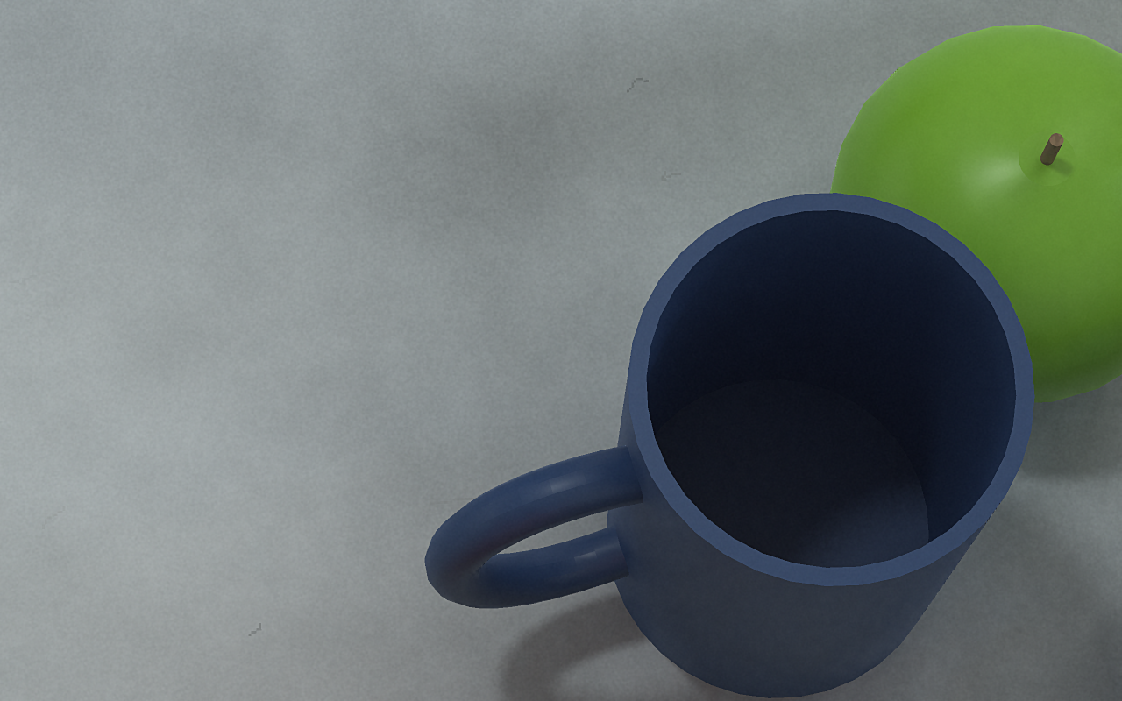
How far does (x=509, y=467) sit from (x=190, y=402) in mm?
64

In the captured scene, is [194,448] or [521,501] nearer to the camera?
[521,501]

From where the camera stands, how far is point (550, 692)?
0.601 m

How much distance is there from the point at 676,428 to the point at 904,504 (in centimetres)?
4.7

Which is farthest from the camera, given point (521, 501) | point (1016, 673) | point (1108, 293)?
point (1016, 673)

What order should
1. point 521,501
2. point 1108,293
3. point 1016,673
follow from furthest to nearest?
1. point 1016,673
2. point 1108,293
3. point 521,501

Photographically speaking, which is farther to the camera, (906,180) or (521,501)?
(906,180)

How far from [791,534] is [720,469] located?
1.9 centimetres

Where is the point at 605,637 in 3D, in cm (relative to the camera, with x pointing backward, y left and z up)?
(-60.4, -0.9, -5.6)

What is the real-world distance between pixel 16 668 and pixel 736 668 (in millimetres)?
140

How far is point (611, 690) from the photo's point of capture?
1.971 feet

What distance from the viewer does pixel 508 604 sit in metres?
0.570

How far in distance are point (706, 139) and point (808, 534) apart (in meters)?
0.085

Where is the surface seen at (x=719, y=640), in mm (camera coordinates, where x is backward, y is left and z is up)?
(-559, -28, -52)

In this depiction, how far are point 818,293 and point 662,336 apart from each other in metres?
0.042

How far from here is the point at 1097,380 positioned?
0.581 m

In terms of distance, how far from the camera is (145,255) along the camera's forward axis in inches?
24.52

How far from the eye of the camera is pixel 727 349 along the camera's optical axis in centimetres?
58.4

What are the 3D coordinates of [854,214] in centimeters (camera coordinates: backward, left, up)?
(-51.1, -4.8, 2.2)

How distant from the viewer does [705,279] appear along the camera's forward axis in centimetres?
52.4

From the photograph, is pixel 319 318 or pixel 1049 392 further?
pixel 319 318

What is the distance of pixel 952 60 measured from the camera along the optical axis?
577mm

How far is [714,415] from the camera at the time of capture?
2.007ft
